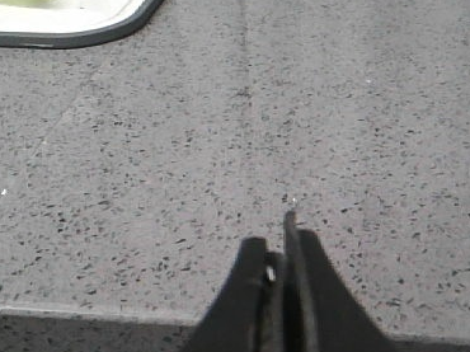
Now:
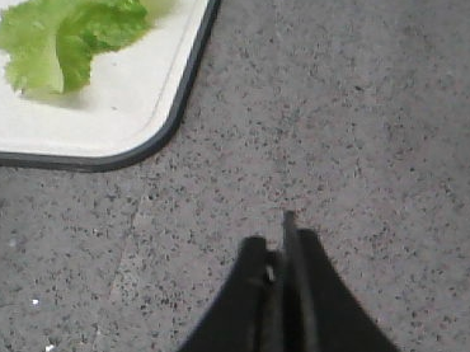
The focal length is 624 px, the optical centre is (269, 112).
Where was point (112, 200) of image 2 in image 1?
[71, 65]
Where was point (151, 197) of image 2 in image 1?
[113, 64]
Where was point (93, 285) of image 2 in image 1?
[43, 113]
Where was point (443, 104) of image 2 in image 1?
[405, 14]
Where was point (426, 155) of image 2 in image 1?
[389, 41]
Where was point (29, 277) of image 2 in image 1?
out of view
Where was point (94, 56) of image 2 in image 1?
out of view
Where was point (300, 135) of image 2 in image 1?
[266, 30]
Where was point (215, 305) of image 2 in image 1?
on the gripper
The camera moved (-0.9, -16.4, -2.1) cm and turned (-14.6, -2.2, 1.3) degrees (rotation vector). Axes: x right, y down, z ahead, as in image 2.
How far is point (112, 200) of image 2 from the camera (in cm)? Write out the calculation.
Same point in image 1: (71, 65)
Lens distortion: small
Without the rotation = (71, 65) rotated by (14.6, 2.2, -1.3) degrees = (85, -96)
Parallax in y = -96 - 200 = -296 px
Pixels from centre = -96 - 112 = -208 px
Depth = (focal length * move down - pixels from centre * move ahead) / parallax = (624 * (-16.4) - (-208) * (-2.1)) / (-296) = (-10233.6 - 436.8) / (-296) = -10670.4 / (-296) = 36.0 cm
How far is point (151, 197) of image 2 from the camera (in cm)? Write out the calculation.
Same point in image 1: (113, 64)
Lens distortion: small
Without the rotation = (113, 64) rotated by (14.6, 2.2, -1.3) degrees = (128, -98)
Parallax in y = -98 - 197 = -295 px
Pixels from centre = -98 - 112 = -210 px
Depth = (focal length * move down - pixels from centre * move ahead) / parallax = (624 * (-16.4) - (-210) * (-2.1)) / (-295) = (-10233.6 - 441) / (-295) = -10674.6 / (-295) = 36.2 cm
